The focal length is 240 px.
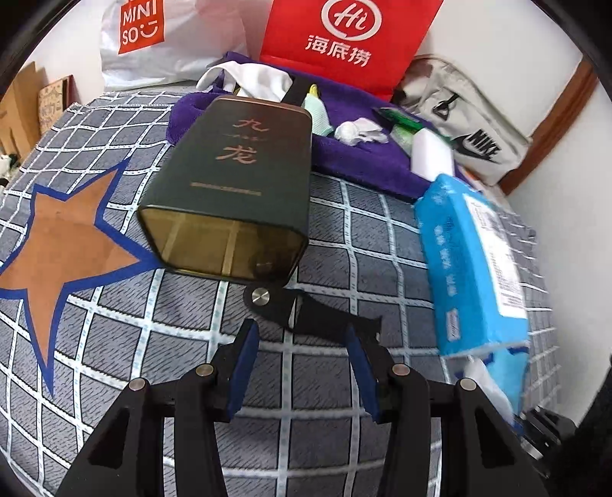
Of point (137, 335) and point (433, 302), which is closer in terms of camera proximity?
point (137, 335)

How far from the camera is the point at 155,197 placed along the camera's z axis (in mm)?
82

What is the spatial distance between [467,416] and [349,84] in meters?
0.408

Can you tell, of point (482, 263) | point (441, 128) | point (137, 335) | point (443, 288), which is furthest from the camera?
point (441, 128)

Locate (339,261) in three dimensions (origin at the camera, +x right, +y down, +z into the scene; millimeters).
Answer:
(27, -3, 166)

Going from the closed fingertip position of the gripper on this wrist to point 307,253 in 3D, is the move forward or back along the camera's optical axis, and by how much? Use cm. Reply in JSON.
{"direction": "forward", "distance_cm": 3.2}

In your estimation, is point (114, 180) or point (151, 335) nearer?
point (151, 335)

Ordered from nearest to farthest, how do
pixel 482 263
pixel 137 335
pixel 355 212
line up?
pixel 137 335 < pixel 482 263 < pixel 355 212

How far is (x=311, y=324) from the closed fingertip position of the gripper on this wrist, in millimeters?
11

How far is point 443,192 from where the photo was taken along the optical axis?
17.4cm

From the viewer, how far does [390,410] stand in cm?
6.3

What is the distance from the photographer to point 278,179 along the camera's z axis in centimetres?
10.2

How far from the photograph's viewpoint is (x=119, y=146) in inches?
6.29

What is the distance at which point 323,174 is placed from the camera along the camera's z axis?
208 millimetres

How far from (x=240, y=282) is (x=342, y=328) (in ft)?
0.228

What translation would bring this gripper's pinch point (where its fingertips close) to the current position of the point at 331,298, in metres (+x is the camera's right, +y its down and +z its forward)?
(0.019, -0.014, 0.021)

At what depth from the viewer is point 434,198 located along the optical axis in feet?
0.612

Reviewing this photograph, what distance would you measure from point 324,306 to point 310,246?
0.145ft

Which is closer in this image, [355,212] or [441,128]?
[355,212]

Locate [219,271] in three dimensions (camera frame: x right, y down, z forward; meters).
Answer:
(-0.048, 0.003, 0.131)

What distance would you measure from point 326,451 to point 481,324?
0.410 ft

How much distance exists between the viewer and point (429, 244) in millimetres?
191

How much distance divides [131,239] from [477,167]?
0.552 metres

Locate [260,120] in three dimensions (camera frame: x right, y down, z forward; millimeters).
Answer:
(-26, -90, 123)

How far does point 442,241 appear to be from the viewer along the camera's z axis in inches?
6.83

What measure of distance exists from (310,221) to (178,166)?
0.347 ft

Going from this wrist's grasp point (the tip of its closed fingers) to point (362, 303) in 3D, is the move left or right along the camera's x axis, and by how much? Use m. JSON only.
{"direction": "right", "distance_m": 0.042}
